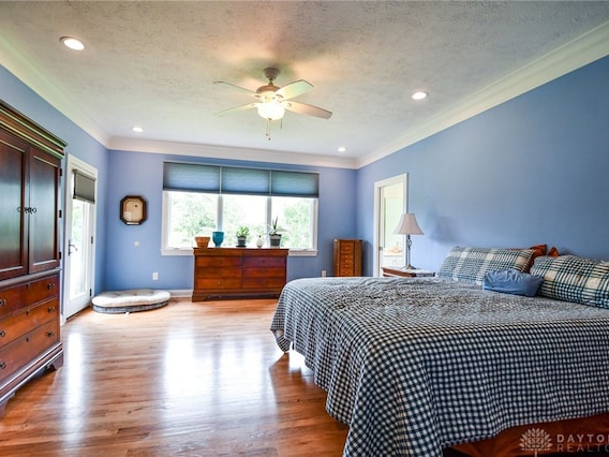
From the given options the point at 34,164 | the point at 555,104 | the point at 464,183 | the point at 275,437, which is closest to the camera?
the point at 275,437

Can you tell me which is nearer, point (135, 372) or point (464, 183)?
point (135, 372)

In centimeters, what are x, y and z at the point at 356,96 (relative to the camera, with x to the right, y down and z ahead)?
(53, -136, 330)

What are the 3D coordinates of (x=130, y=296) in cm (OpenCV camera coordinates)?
(-243, 95, 437)

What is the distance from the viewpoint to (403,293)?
2.22m

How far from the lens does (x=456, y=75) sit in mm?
2861

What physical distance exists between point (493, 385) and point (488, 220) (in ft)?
7.50

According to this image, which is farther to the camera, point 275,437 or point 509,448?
point 275,437

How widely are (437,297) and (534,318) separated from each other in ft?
1.92

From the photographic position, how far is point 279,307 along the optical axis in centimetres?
285

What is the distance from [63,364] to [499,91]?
4.47 metres

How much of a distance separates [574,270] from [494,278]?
0.46 metres

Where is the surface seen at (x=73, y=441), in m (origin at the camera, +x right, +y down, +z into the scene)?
(-1.18, 1.09, 1.59)

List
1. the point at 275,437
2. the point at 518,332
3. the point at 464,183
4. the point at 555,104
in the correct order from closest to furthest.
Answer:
the point at 518,332
the point at 275,437
the point at 555,104
the point at 464,183

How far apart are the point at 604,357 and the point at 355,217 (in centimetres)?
475

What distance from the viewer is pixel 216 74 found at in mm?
2829

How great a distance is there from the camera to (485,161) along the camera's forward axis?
3267 mm

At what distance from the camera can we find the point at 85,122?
3933mm

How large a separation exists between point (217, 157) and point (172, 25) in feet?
10.6

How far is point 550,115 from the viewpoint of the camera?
265 cm

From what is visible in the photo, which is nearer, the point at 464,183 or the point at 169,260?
the point at 464,183

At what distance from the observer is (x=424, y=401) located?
1.18m

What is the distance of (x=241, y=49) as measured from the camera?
244cm
